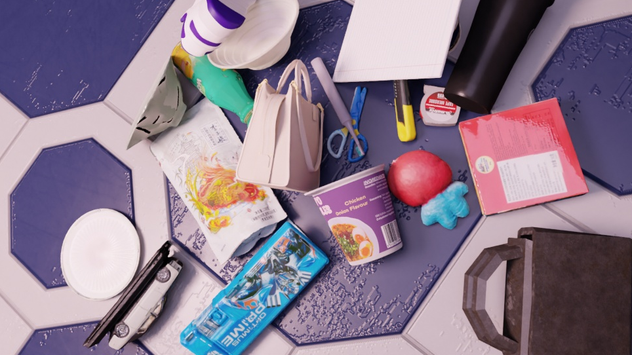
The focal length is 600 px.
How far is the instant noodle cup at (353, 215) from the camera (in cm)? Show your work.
Edges: (344, 178), (376, 260)
Physical size ≈ 13.0 cm
Size in pixels = sqrt((376 - 344)^2 + (260 - 178)^2) = 88 px
Depth = focal length * physical size / size in pixels = 600 * 13.0 / 88 = 88.6 cm
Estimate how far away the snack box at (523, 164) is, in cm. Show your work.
Edges: (470, 171), (573, 145)
Physical size ≈ 15.4 cm
Size in pixels = sqrt((573 - 470)^2 + (171 - 145)^2) = 106 px
Depth = focal length * physical size / size in pixels = 600 * 15.4 / 106 = 87.2 cm
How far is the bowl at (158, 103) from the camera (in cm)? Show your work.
Edges: (173, 62), (127, 148)
Physical size ≈ 16.7 cm
Size in pixels = sqrt((173 - 127)^2 + (148 - 62)^2) = 98 px
Depth = focal length * physical size / size in pixels = 600 * 16.7 / 98 = 102.2 cm
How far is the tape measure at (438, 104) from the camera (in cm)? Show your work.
Edges: (440, 87), (440, 126)
Physical size ≈ 6.1 cm
Size in pixels = 126 - 87 = 39 px
Depth = focal length * physical size / size in pixels = 600 * 6.1 / 39 = 93.8 cm
